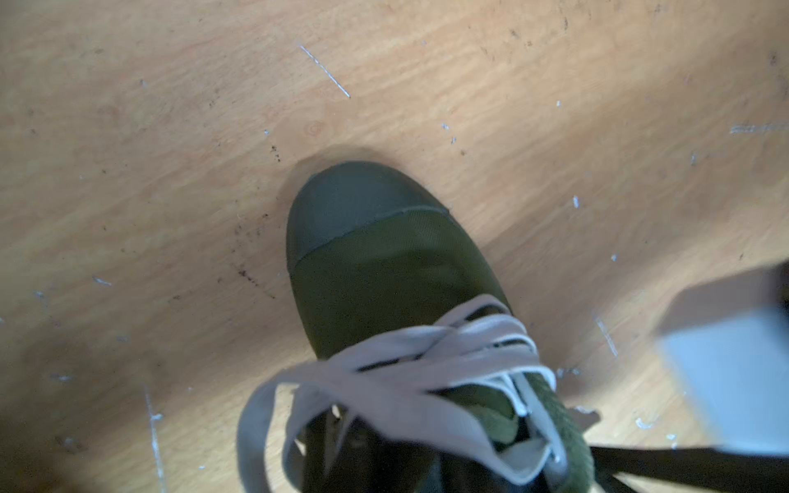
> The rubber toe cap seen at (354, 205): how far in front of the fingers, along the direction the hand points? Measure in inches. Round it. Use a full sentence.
Projected onto the approach axis, the distance from the fingertips to the rubber toe cap seen at (354, 205) comes to 4 in.
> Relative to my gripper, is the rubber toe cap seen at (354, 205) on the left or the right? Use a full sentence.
With the gripper as reference, the rubber toe cap seen at (354, 205) sits to the left.
